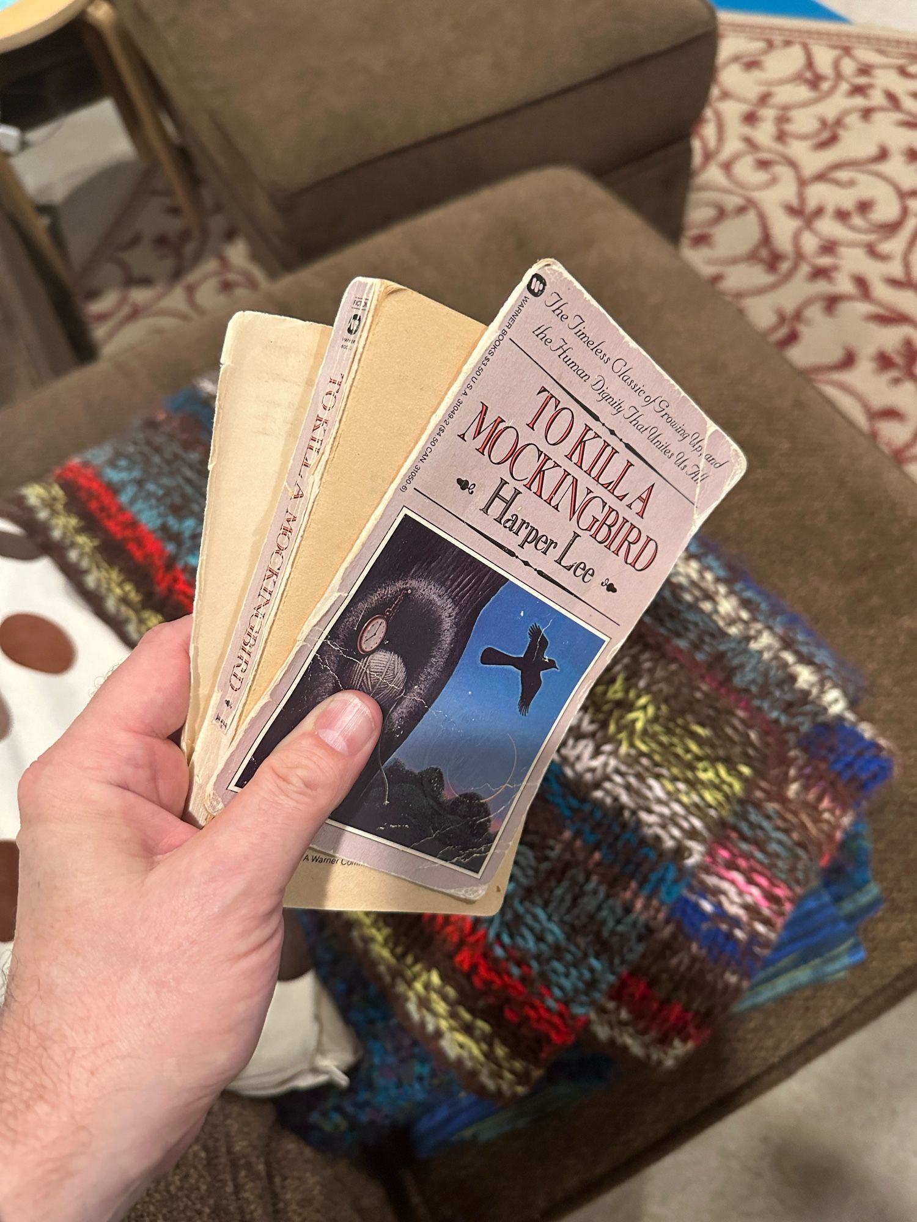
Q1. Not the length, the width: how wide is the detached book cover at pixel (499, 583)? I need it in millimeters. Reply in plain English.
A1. It's about 89 mm across.

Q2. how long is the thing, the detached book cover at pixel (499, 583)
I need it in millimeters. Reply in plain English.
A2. Probably 171 mm.

